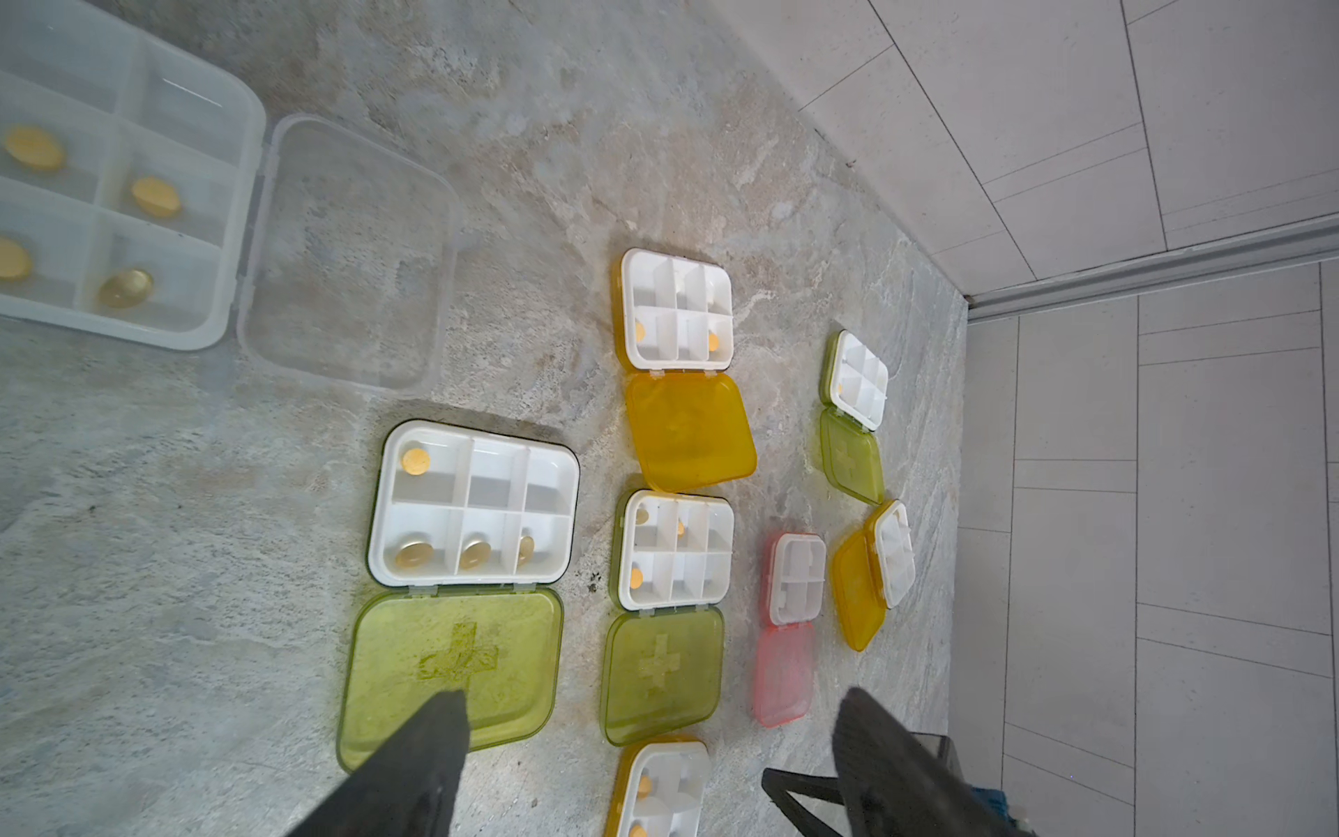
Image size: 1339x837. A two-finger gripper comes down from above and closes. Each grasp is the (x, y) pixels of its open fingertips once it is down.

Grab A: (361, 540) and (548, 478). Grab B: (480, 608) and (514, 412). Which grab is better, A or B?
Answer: B

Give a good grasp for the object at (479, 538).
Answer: [[478, 608], [503, 409]]

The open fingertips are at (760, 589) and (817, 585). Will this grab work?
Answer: Yes

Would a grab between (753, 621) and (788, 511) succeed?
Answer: No

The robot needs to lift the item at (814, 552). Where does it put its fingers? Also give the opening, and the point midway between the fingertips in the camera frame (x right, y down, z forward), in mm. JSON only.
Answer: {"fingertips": [[775, 634], [805, 526]], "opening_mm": 87, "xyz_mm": [116, 107, 384]}

